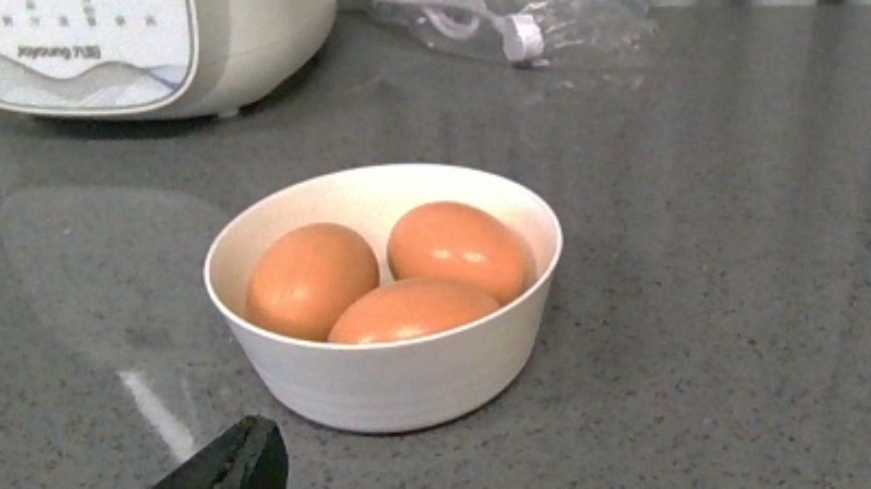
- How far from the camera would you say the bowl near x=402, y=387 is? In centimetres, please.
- Approximately 25.4 centimetres
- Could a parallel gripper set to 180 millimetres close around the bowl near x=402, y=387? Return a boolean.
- True
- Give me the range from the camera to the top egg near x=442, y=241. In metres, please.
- Approximately 0.302 metres
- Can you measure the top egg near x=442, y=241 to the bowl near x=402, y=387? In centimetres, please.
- Approximately 6.5 centimetres
